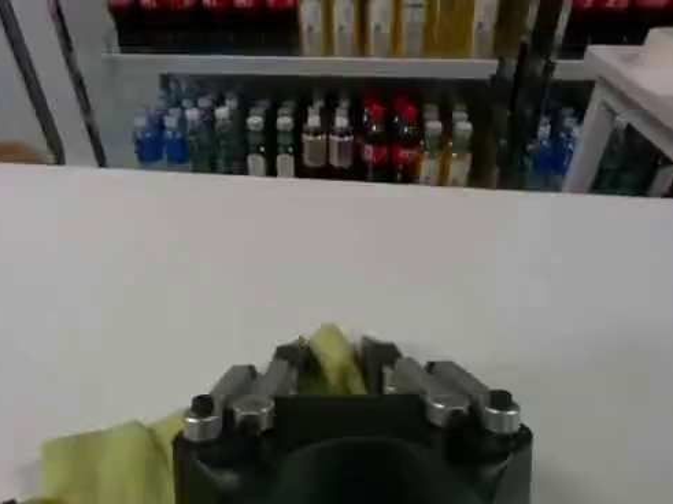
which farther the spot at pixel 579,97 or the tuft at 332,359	spot at pixel 579,97
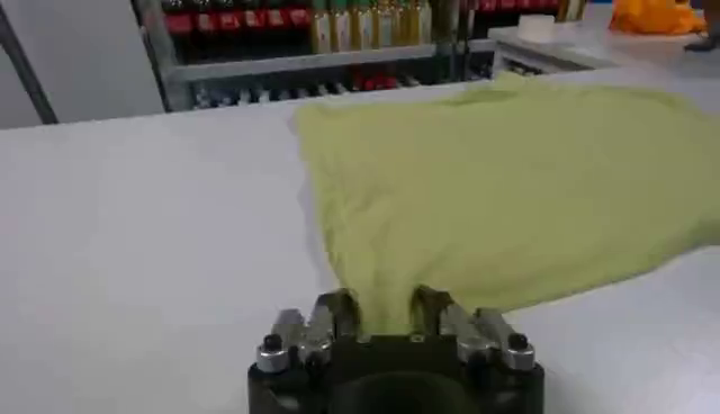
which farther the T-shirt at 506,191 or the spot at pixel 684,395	T-shirt at 506,191
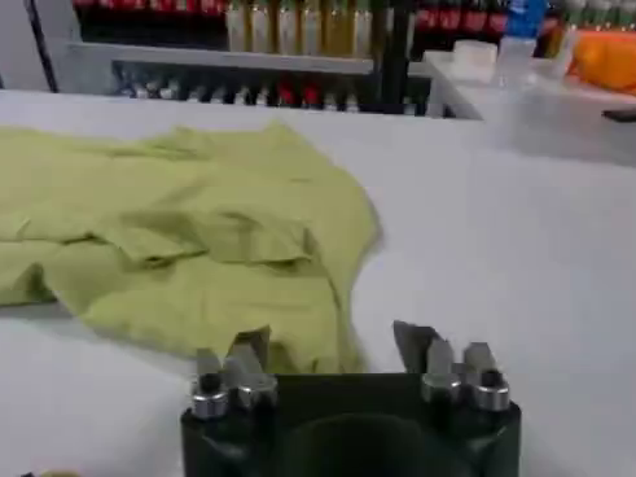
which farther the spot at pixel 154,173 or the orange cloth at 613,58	orange cloth at 613,58
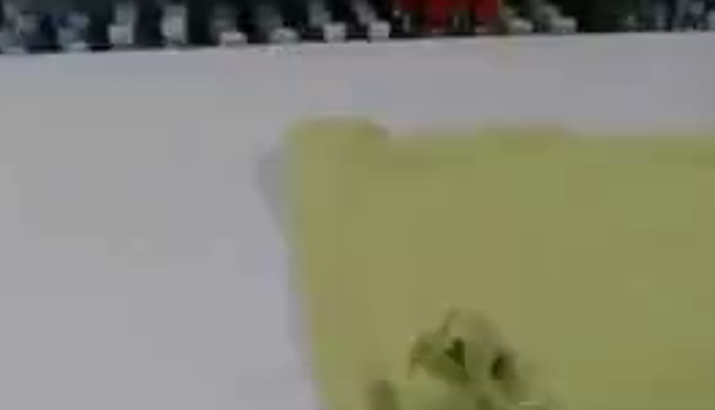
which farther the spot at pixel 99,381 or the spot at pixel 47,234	spot at pixel 47,234
